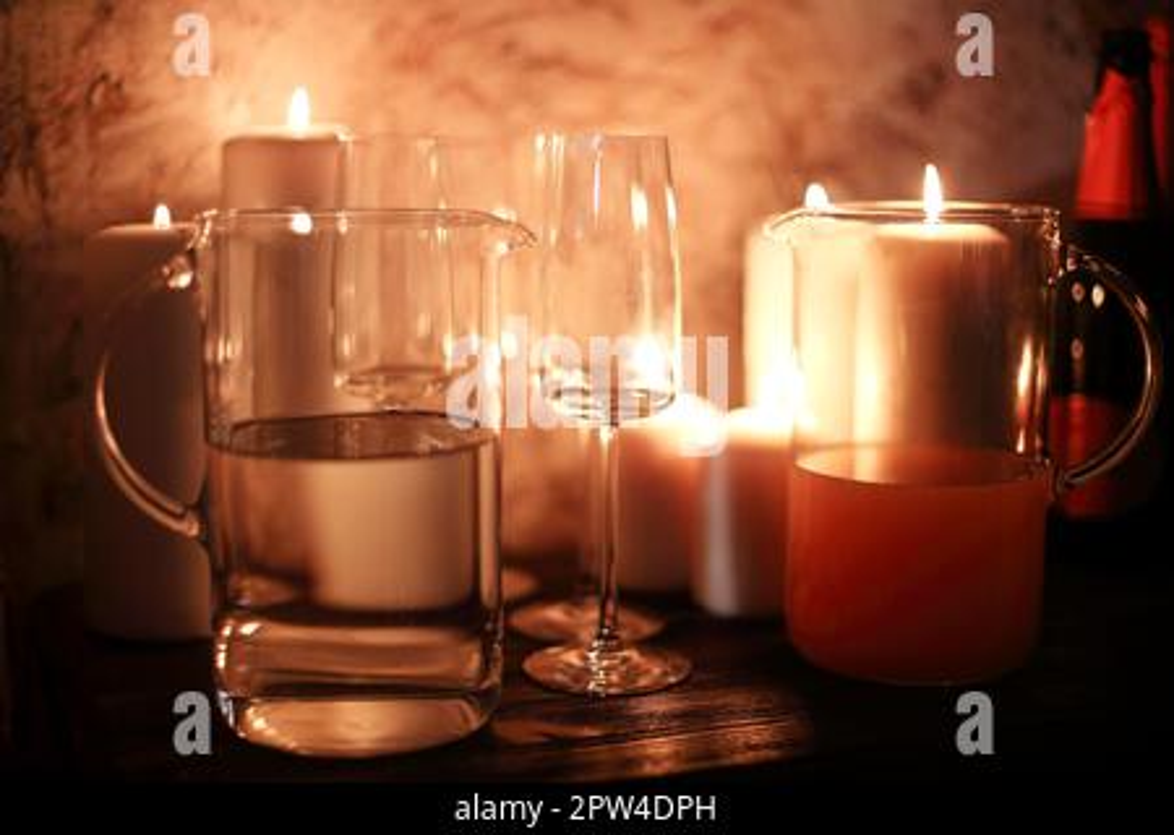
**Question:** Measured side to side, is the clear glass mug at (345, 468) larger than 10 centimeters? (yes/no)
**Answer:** Yes

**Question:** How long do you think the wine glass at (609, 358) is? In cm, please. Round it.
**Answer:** Judging from the image, the wine glass at (609, 358) is about 22 centimeters long.

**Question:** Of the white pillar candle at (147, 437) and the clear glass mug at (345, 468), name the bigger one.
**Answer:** Looking at the white pillar candle at (147, 437) and the clear glass mug at (345, 468), the one that is larger in reality is the clear glass mug.

